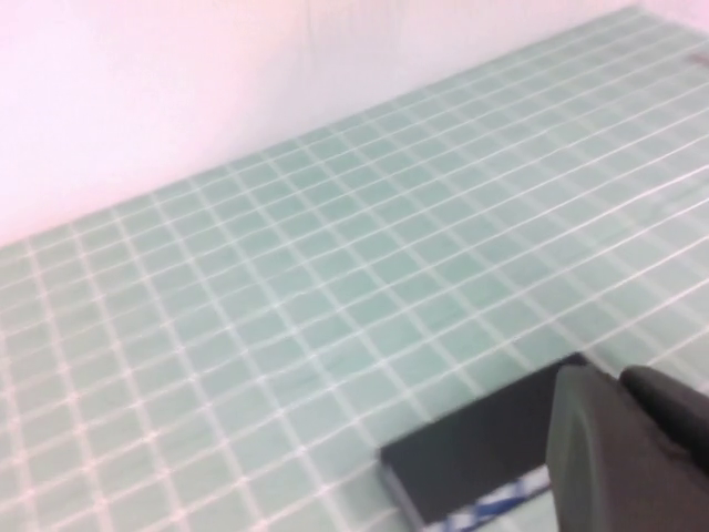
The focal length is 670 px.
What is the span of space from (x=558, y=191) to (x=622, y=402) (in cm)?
62.6

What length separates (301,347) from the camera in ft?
1.892

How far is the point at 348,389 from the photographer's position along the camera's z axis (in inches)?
21.16

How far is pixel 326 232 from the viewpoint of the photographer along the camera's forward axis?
0.689 metres

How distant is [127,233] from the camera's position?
73.0 centimetres

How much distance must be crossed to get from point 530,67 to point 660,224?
34.3 centimetres

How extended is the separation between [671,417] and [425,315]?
0.495m

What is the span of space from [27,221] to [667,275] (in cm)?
64.0

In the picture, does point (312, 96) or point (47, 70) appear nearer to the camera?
point (47, 70)

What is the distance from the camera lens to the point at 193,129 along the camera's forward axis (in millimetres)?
750

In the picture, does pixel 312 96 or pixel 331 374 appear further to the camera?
pixel 312 96

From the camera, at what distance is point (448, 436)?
443mm

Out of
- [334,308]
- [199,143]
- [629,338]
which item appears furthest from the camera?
[199,143]

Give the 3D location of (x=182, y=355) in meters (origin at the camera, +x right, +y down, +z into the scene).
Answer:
(-0.147, 0.070, 0.587)

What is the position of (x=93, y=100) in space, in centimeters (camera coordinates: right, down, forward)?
(-25.6, -17.4, 67.2)

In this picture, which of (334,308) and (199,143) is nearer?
(334,308)

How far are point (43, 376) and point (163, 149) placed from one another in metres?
0.284

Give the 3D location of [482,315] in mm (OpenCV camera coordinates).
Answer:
(114, 35, 578)

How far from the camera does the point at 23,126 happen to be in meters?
0.655

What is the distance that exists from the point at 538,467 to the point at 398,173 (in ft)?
1.334

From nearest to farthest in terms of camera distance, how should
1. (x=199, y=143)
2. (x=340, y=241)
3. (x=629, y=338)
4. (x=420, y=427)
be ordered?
(x=420, y=427) → (x=629, y=338) → (x=340, y=241) → (x=199, y=143)

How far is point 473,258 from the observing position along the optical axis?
2.070 feet

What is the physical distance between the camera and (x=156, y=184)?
771mm
